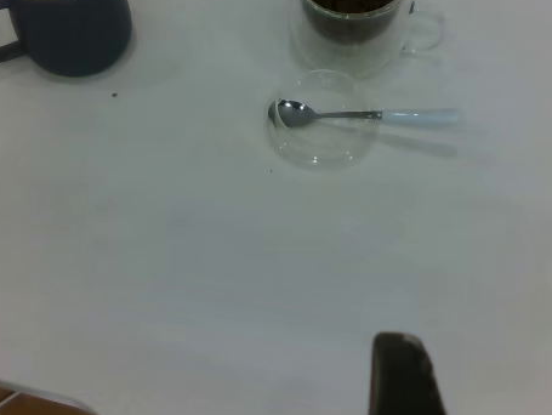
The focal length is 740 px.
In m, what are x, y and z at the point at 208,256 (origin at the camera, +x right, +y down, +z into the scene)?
(-0.047, 0.034, 0.512)

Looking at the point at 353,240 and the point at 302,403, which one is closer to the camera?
the point at 302,403

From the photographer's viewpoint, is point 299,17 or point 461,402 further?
point 299,17

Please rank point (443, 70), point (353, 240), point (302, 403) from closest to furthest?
1. point (302, 403)
2. point (353, 240)
3. point (443, 70)

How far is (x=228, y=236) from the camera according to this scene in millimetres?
520

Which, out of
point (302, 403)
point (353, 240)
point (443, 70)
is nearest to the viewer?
point (302, 403)

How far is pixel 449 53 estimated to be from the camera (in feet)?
1.964

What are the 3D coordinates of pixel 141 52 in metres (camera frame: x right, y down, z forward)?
(-0.110, -0.127, 0.598)

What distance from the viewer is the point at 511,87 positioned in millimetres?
582

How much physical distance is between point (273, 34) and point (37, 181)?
0.736ft

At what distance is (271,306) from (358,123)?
0.163m

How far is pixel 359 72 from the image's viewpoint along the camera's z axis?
1.936ft

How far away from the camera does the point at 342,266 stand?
1.669 ft

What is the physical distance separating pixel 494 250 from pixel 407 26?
20.9 centimetres

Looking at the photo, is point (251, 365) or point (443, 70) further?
point (443, 70)

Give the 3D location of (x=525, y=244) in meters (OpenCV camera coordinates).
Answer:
(0.172, 0.025, 0.517)

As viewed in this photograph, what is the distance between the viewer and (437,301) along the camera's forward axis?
49.7cm

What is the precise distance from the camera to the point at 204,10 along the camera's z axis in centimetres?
62.0

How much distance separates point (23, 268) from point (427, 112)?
1.046ft

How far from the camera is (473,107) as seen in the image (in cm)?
57.3

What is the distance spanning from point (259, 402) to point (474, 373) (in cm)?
13.7

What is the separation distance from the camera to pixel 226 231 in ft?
1.712

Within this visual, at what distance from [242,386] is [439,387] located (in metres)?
0.123
